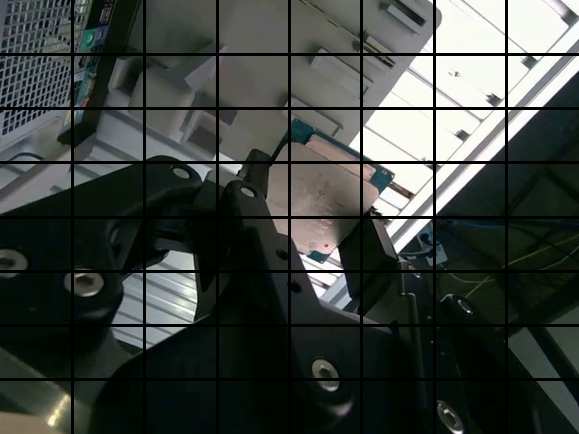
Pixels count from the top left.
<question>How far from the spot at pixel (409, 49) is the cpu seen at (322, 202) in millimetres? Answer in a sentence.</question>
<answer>Going straight from the cpu seen at (322, 202) to the spot at pixel (409, 49) covers 231 millimetres.</answer>
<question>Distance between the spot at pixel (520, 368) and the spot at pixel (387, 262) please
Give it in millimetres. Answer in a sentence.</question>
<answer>The distance of the spot at pixel (520, 368) from the spot at pixel (387, 262) is about 47 millimetres.</answer>
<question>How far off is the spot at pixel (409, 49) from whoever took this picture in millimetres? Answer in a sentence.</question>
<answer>The estimated depth of the spot at pixel (409, 49) from the camera is 306 millimetres.</answer>
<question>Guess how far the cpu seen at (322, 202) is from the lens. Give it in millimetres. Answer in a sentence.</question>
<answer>Seen from the camera, the cpu seen at (322, 202) lies at a depth of 142 millimetres.</answer>
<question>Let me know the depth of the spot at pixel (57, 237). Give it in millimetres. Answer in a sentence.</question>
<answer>The camera is separated from the spot at pixel (57, 237) by 66 millimetres.</answer>
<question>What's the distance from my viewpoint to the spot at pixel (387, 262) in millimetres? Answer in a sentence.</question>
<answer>The distance from the camera to the spot at pixel (387, 262) is 125 millimetres.</answer>
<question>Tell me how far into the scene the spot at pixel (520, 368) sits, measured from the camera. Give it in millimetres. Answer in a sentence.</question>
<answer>The spot at pixel (520, 368) sits 94 millimetres from the camera.</answer>
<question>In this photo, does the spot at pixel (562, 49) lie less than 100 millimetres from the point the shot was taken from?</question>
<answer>No.</answer>
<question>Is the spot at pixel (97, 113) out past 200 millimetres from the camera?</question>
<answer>Yes.</answer>
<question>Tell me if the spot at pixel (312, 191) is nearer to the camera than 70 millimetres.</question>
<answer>No.</answer>
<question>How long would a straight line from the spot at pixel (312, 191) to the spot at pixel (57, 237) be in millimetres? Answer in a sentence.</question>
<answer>The distance separating the spot at pixel (312, 191) and the spot at pixel (57, 237) is roughly 91 millimetres.</answer>
